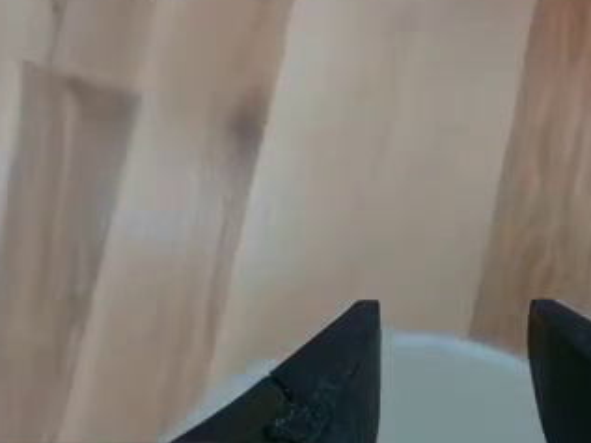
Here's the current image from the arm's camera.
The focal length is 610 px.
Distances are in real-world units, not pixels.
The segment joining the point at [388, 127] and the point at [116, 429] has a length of 5.7in.
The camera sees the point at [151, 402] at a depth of 8.7in.
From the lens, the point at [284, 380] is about 2.9in away.
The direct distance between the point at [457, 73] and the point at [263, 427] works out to 7.4in.
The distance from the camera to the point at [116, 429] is 8.7in.
